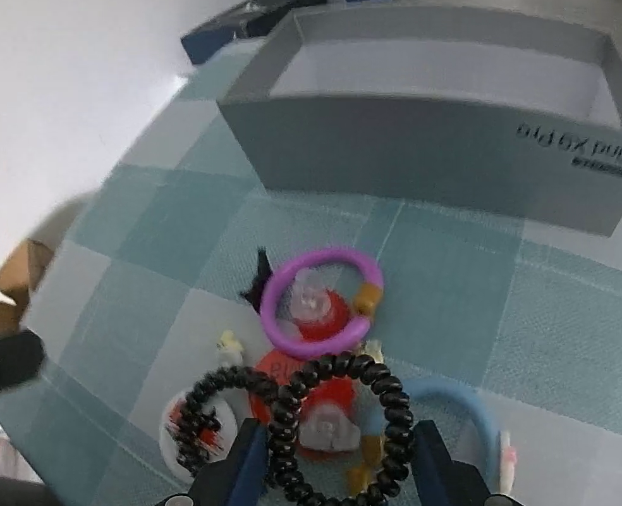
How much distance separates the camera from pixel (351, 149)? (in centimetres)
roughly 16.8 cm
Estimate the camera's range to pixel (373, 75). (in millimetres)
roughly 229 mm
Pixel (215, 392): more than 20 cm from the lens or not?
no
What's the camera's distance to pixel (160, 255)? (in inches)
roughly 8.4 in
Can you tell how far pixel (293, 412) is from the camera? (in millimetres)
roughly 117 mm
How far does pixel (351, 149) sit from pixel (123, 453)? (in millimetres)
roughly 177 mm
